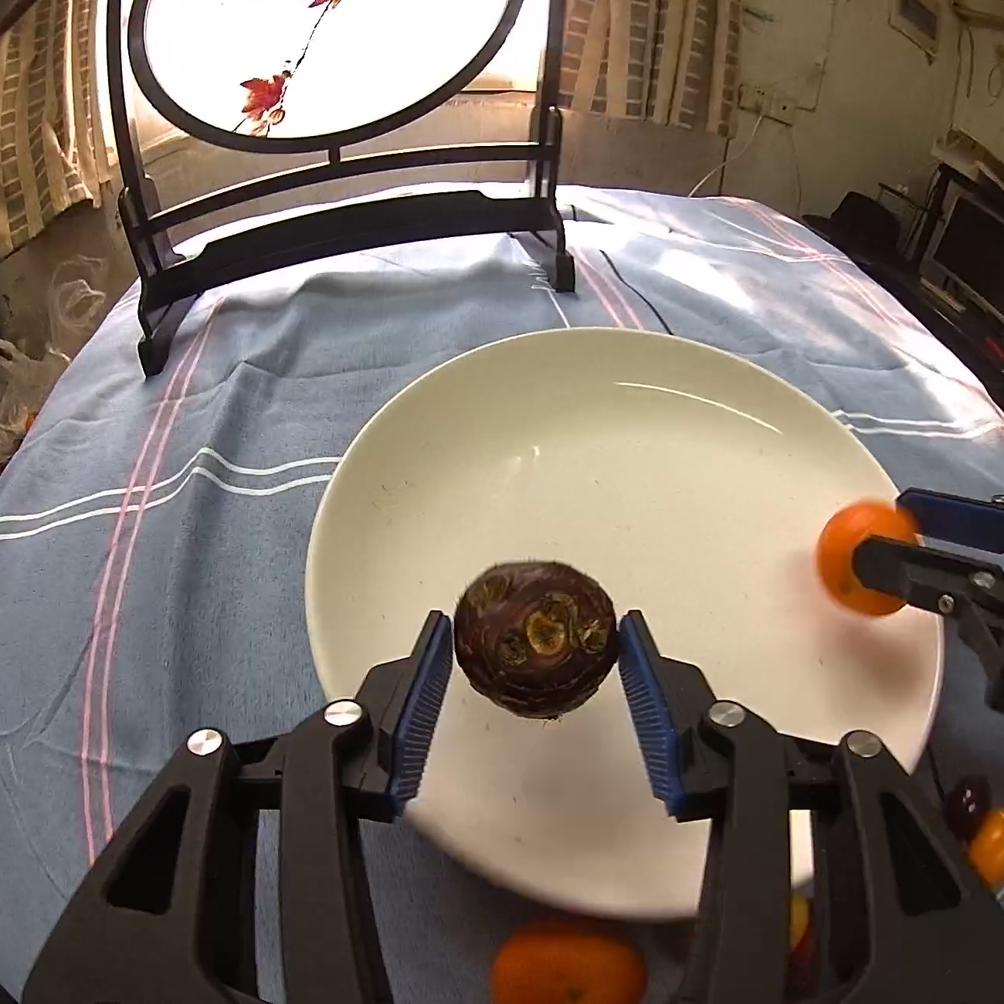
If the image were flipped only top to bottom, which side of the orange fruit at (871,517) would the dark wrinkled passion fruit at (532,625) be on, left or right?
Answer: left
Sweeping your eyes across this photo in one direction, from which side, left or right, should you start so that the dark wrinkled passion fruit at (532,625) is seen before the orange fruit at (871,517)?
Answer: left
